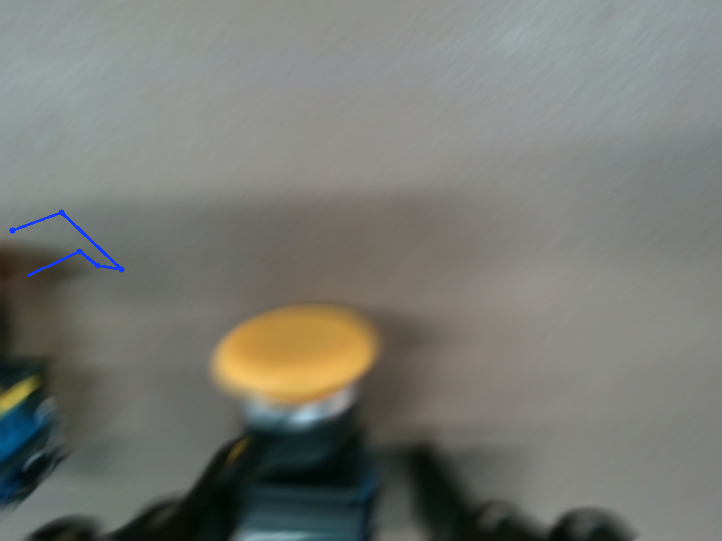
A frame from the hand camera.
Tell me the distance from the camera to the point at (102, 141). 12.9 cm
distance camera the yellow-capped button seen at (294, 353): 11.3 cm
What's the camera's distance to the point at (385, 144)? 12.3 cm
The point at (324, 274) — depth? 13.4 cm
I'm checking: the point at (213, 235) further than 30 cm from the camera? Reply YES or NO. NO
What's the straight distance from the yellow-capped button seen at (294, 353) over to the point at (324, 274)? 2.9 cm
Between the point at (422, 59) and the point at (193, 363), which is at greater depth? the point at (193, 363)
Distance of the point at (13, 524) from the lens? 17.0 cm
